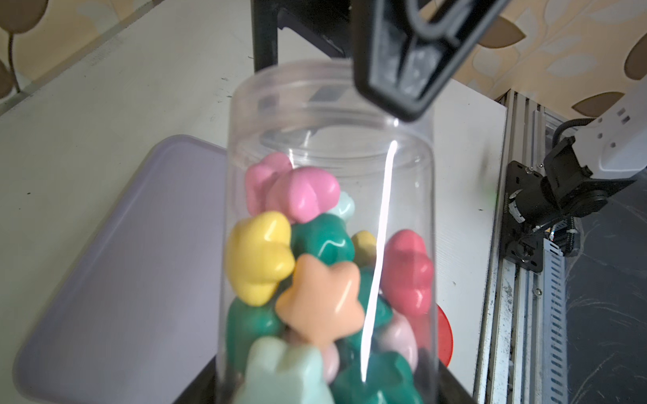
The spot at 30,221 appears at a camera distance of 311 mm.
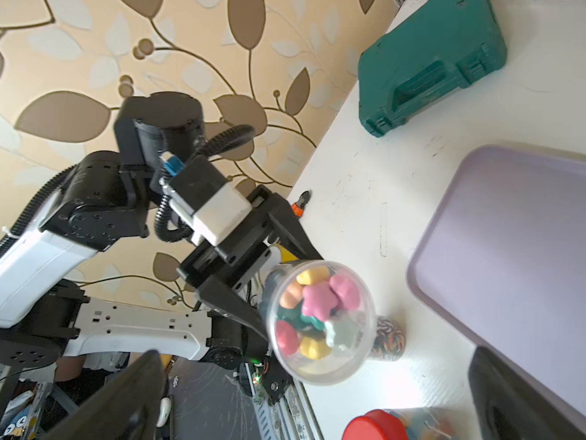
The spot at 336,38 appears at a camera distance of 689 mm.
